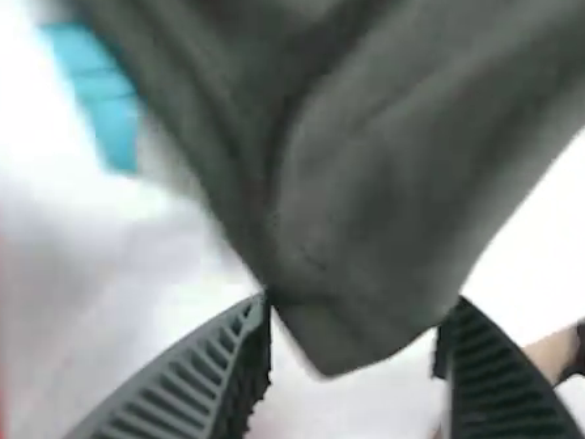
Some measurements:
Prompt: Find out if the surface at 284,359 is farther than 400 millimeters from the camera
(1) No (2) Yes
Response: 1

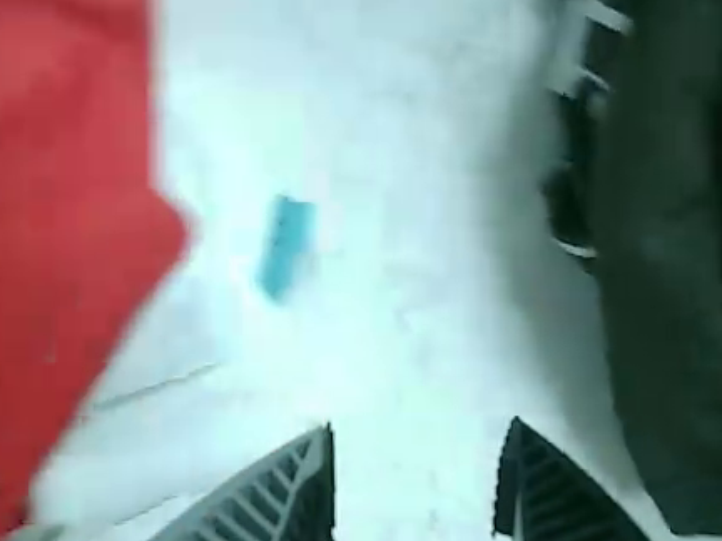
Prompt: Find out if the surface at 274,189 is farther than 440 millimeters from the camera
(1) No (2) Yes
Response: 1

